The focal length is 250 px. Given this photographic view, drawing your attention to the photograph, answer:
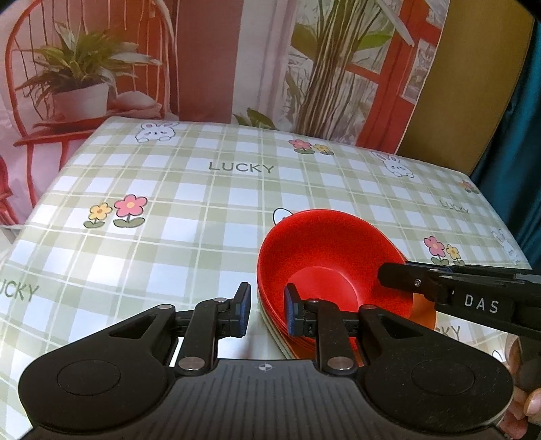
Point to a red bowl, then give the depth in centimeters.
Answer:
(324, 257), 21.9 centimeters

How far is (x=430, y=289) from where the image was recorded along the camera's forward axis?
5.60 inches

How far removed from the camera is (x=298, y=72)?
38.4 cm

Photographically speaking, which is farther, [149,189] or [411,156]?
[411,156]

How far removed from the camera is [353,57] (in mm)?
352

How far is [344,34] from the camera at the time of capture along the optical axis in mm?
318

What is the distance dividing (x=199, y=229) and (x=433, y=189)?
1.380 feet

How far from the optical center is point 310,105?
43.8 centimetres

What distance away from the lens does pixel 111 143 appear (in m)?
0.333

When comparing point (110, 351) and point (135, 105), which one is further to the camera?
point (135, 105)

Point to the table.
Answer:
[203,237]

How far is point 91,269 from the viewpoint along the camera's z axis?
0.635 feet

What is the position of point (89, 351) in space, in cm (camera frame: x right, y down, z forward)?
(-5.2, 3.6, 5.5)

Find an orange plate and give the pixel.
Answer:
[424, 313]

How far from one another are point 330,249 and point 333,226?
0.022m

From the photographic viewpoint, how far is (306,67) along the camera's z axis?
0.377m

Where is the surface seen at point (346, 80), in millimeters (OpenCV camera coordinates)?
(148, -274, 390)

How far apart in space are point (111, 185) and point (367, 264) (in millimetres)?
300

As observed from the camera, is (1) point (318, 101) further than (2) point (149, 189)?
Yes

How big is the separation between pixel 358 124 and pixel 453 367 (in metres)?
0.504
